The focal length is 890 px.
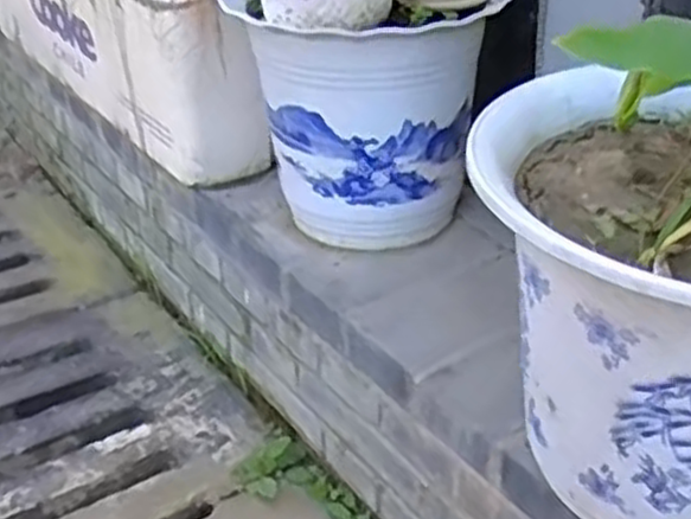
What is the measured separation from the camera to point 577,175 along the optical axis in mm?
643

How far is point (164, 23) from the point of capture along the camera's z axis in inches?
44.20

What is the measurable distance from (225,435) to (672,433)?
2.424 ft

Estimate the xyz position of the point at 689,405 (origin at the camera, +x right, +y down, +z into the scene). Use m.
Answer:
(0.212, 0.090, 0.529)

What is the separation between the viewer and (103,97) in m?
1.42

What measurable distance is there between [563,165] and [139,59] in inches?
28.37

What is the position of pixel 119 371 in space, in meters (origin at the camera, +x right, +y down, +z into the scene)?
(-0.325, 0.163, 1.307)

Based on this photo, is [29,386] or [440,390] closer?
[440,390]

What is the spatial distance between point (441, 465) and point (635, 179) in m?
0.35

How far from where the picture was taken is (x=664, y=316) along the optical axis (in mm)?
494

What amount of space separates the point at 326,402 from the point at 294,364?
66 millimetres

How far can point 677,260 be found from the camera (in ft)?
1.82

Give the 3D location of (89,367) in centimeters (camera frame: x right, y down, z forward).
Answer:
(-36.9, 15.8, 131.6)

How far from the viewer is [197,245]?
4.038 feet

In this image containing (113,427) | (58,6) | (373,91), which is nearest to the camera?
(373,91)

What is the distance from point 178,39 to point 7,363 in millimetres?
549

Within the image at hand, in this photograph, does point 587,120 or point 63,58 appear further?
point 63,58

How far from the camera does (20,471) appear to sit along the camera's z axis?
1129mm

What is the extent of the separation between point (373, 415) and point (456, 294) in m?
0.16

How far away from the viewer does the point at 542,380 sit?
64.1cm

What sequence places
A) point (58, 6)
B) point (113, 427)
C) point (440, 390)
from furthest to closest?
point (58, 6) → point (113, 427) → point (440, 390)

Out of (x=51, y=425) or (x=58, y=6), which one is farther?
(x=58, y=6)

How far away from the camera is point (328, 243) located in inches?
41.60
